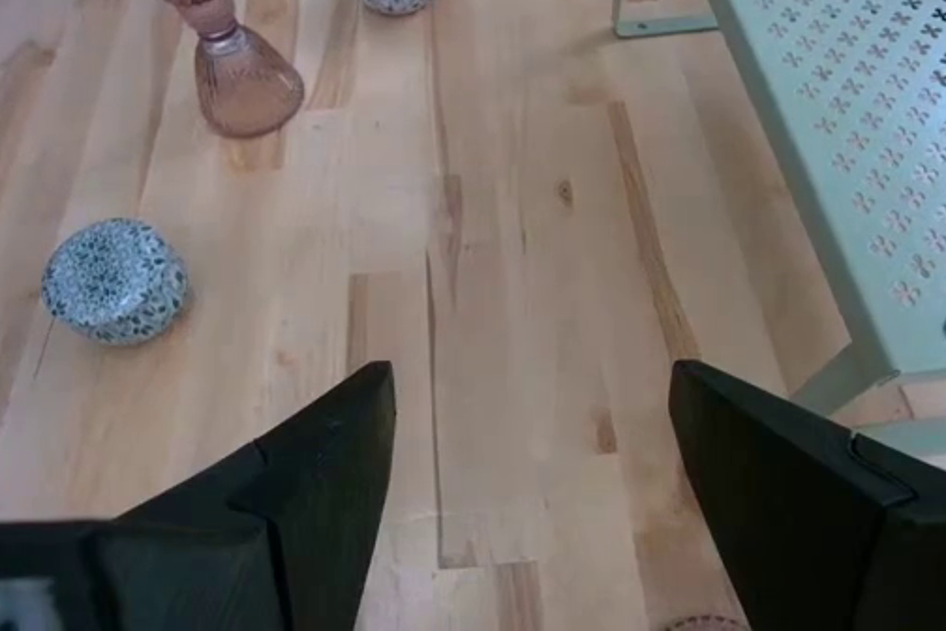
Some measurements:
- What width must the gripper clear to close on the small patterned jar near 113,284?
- The small patterned jar near 113,284 is approximately 2.6 in in width.
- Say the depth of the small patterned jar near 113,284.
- From the viewpoint of this photo, the small patterned jar near 113,284 is 11.7 in away.
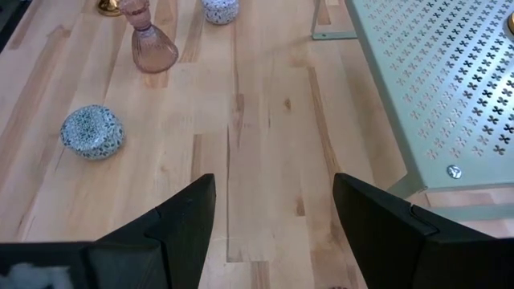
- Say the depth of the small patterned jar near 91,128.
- From the viewpoint of this photo, the small patterned jar near 91,128 is 11.7 in away.
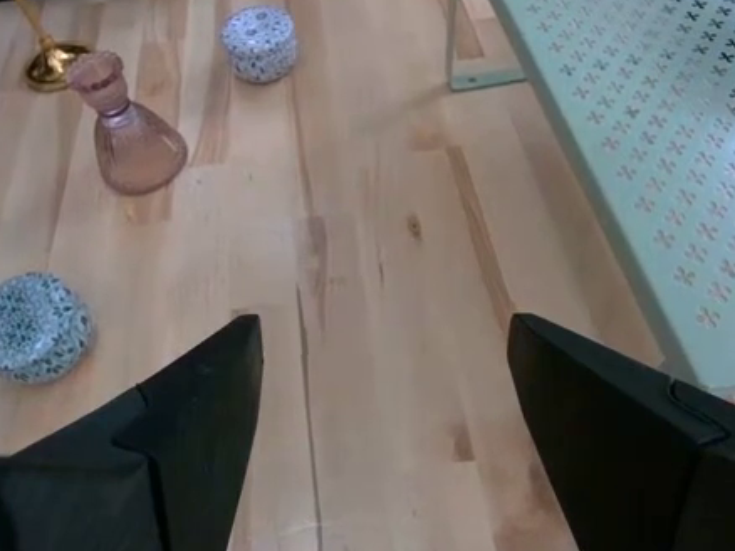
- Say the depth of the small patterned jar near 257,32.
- From the viewpoint of this photo, the small patterned jar near 257,32 is 17.4 in away.
